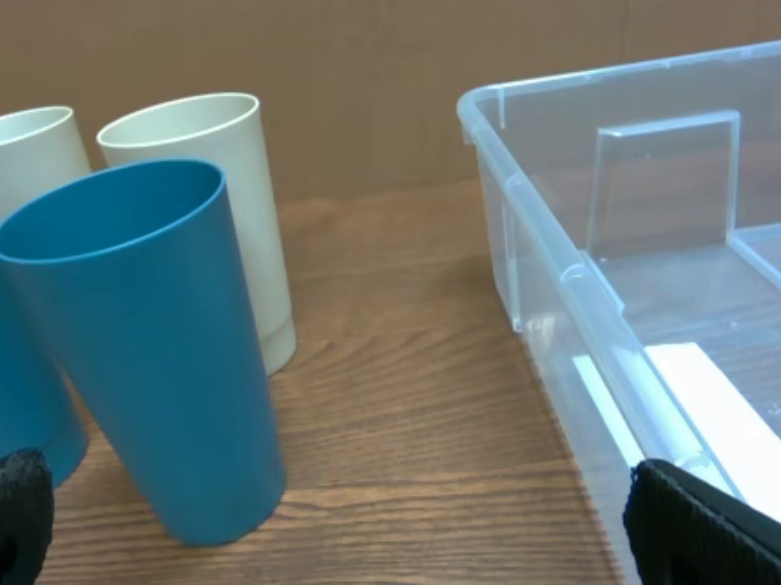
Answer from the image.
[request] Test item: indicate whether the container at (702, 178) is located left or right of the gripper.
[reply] Right
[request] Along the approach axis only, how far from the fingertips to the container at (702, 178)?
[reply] 31.5 cm
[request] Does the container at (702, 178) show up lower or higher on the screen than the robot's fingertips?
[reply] Higher
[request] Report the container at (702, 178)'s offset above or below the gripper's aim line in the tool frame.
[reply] Down: 4.5 cm
